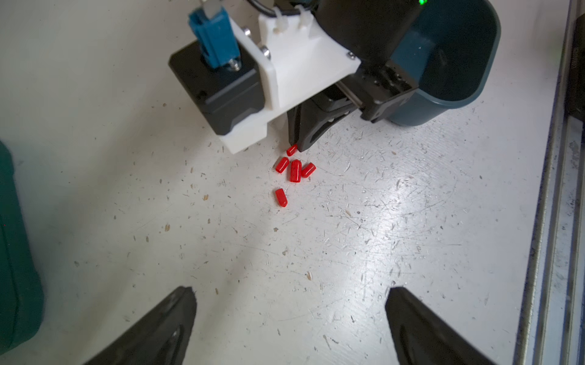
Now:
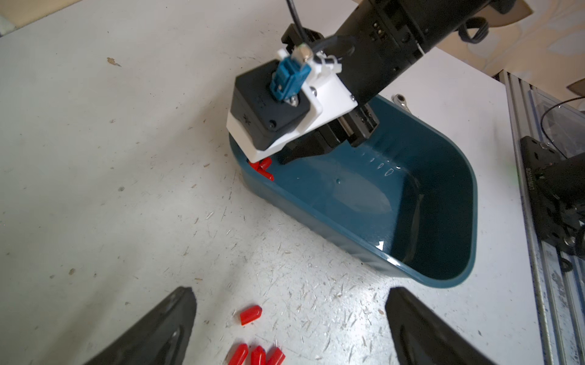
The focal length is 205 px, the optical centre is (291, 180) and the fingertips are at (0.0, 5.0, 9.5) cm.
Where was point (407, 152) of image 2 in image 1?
[436, 21]
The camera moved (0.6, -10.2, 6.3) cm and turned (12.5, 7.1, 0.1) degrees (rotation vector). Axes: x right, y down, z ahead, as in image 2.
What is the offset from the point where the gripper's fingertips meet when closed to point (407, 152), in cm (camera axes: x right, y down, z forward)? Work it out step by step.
Same point in image 1: (436, 21)
Lens distortion: small, but non-square pixels can throw off triangulation
Depth by eye ≈ 26.2 cm
Right of the camera ≈ 14.9 cm
Down from the camera ≈ -3.3 cm
From the fingertips = (right, down, depth) - fingertips = (14.9, -3.3, 26.2) - (0.0, 5.0, 9.5) = (14.9, -8.3, 16.7) cm
Between the fingers? no
